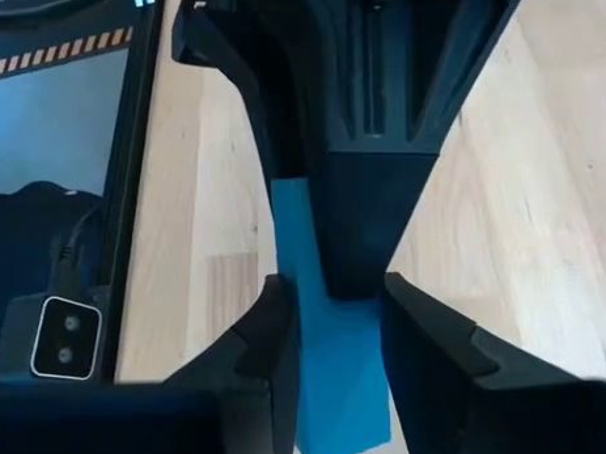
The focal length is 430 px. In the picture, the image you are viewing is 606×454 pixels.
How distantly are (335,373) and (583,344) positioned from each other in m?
0.170

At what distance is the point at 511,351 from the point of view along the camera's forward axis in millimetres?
68

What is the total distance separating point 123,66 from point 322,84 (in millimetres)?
348

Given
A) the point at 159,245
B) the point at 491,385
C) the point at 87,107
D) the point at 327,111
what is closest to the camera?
the point at 491,385

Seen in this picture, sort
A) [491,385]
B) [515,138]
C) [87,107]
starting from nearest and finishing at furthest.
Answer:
[491,385]
[515,138]
[87,107]

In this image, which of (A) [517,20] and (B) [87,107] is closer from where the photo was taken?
(A) [517,20]

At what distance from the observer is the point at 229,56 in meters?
0.110

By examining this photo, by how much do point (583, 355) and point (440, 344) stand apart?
18.0 cm

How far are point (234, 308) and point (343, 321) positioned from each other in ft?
0.557

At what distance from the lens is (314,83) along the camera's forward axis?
0.079 metres

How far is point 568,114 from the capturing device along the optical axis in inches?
10.02

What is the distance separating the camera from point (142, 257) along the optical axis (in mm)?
288

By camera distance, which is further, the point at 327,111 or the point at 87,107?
the point at 87,107

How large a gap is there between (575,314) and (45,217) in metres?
0.565

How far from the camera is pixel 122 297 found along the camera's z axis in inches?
10.99

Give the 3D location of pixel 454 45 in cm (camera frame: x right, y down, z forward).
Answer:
(2.8, -3.4, 7.9)

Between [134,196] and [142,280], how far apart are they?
0.067 metres

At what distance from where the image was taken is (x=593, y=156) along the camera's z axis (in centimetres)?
24.1

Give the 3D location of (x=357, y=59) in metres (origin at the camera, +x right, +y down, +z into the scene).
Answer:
(0.010, -0.031, 0.078)

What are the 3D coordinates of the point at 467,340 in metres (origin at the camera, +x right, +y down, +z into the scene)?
(0.028, 0.019, 0.071)

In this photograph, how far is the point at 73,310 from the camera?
24.4cm

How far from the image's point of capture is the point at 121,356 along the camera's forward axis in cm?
26.2

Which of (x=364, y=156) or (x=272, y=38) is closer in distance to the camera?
(x=364, y=156)
